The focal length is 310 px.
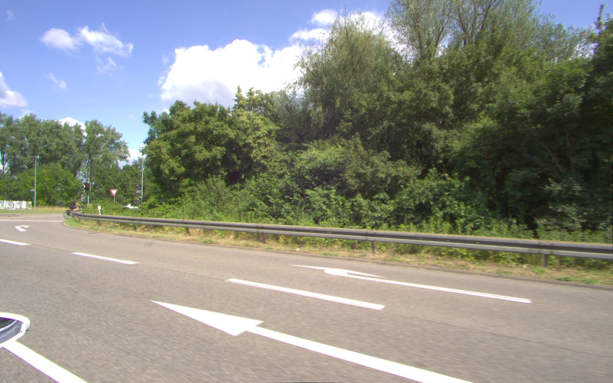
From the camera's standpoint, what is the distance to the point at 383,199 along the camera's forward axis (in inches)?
528

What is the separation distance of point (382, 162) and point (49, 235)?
1479cm

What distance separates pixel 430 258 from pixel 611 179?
583 cm

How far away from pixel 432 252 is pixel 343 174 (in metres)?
5.82

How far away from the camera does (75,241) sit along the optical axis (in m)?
11.6

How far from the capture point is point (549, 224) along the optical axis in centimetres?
940

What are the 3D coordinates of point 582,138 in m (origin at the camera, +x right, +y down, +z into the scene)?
(8.16, -1.67, 9.30)

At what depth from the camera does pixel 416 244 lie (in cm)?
825

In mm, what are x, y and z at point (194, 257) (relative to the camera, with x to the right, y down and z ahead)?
(-3143, 1607, 8791)

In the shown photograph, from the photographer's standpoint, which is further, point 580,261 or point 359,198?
point 359,198

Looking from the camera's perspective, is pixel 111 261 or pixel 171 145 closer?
pixel 111 261

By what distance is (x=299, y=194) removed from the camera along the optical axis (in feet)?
47.5

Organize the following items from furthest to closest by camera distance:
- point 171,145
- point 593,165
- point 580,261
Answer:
point 171,145 → point 593,165 → point 580,261

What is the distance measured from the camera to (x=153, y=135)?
1324 inches

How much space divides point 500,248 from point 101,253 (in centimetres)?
1044

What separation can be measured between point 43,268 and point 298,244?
6.70 meters

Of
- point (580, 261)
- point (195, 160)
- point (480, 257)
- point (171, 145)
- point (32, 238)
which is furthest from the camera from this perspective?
point (195, 160)

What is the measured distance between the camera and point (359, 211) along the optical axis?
510 inches

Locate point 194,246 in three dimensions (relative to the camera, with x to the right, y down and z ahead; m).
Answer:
(-3.97, 1.66, 11.05)

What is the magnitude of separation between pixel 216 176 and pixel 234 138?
3568 mm

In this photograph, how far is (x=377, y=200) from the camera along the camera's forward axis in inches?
514

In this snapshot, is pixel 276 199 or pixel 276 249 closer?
pixel 276 249

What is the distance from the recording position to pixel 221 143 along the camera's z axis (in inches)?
1157
